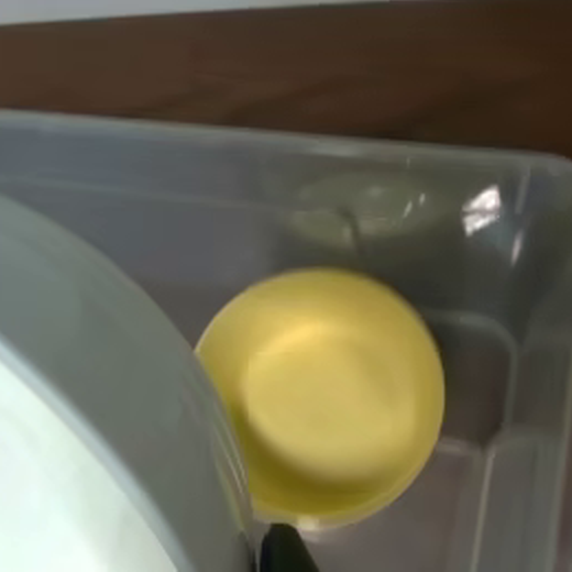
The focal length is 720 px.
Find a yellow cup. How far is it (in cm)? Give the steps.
Pixel: (320, 357)
Opposite edges: (287, 274), (377, 509)
Size in the image = √((377 − 287)² + (509 − 274)²) = 252 px
Actual size ≈ 11.1 cm
Depth = focal length × actual size / size in the image = 720 × 11.1 / 252 = 31.7 cm
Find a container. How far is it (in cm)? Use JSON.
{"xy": [128, 181], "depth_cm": 31.4}
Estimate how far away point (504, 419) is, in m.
0.35
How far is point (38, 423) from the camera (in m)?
0.12
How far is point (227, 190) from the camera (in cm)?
30.6
